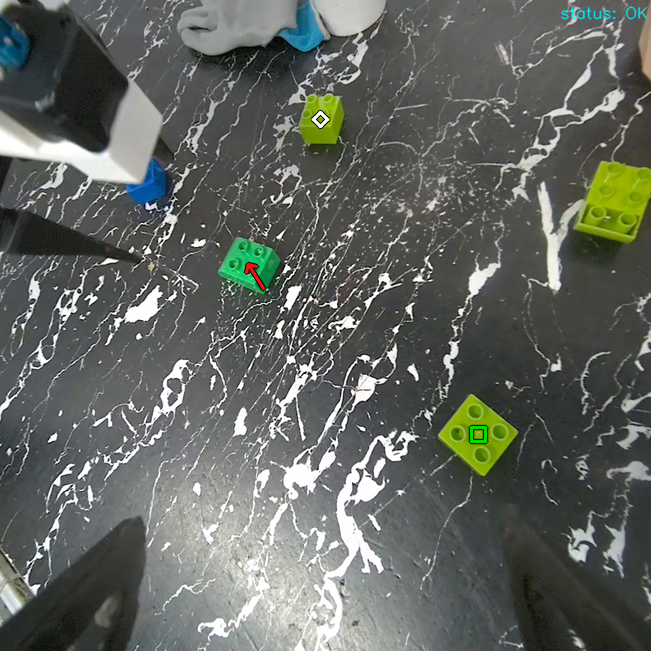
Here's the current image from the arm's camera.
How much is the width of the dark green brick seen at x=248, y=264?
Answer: Approx. 45 mm
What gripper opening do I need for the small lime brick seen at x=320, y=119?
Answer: Approx. 36 mm
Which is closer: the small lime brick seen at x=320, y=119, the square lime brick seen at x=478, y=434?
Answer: The square lime brick
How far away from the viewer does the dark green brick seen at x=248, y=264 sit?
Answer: Approx. 295 mm
